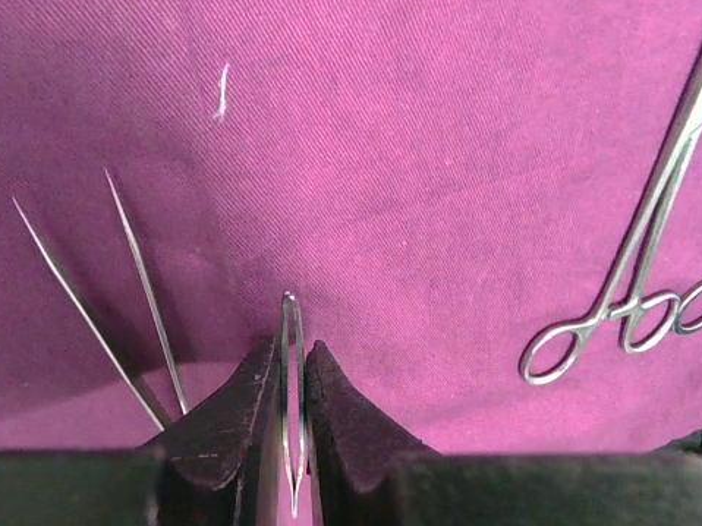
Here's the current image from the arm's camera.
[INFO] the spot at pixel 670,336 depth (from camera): 24 centimetres.
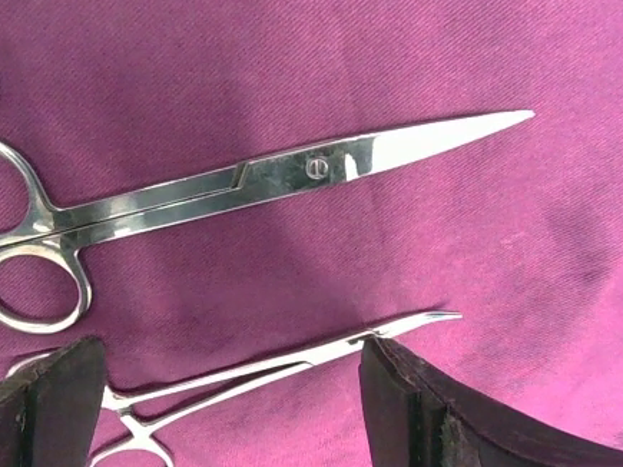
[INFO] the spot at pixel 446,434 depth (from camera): 9 centimetres.
